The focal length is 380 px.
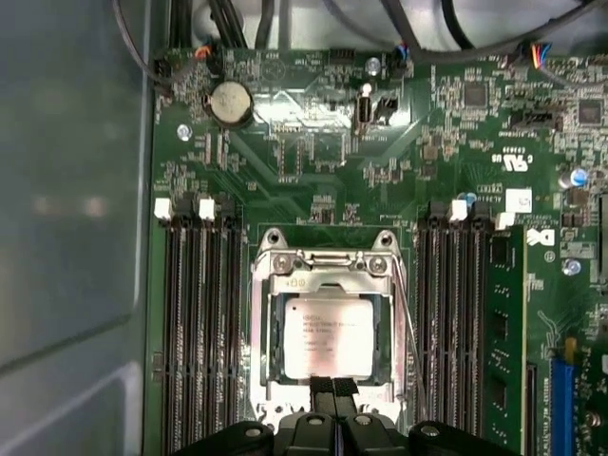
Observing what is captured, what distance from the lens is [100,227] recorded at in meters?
0.15

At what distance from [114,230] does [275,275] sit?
2.90 inches

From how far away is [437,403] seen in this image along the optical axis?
0.18 m

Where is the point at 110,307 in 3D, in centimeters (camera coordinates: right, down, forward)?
(-8.2, 3.1, 15.7)

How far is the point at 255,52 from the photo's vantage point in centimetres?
19.1

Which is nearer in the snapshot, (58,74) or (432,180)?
(58,74)

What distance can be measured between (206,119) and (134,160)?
41 millimetres

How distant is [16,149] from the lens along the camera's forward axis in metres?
0.10

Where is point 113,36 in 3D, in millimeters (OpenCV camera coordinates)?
(-80, -82, 155)

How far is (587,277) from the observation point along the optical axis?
0.18 meters

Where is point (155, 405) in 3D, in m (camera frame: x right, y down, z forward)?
(-0.074, 0.085, 0.184)

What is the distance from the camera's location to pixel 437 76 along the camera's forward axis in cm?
18.9

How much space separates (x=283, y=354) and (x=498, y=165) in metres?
0.14

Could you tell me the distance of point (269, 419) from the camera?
0.18 metres

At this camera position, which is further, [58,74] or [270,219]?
[270,219]

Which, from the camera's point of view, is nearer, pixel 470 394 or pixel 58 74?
pixel 58 74

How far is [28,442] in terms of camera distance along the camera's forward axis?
0.373ft

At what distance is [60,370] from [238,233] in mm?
91

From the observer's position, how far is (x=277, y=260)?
0.597 ft

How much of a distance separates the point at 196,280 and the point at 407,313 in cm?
10.5

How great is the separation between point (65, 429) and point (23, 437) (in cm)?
2.2
